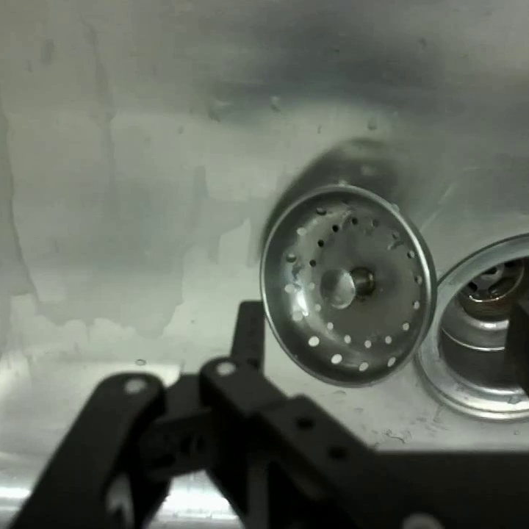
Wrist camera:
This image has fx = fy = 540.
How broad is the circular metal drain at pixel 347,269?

0.077 metres

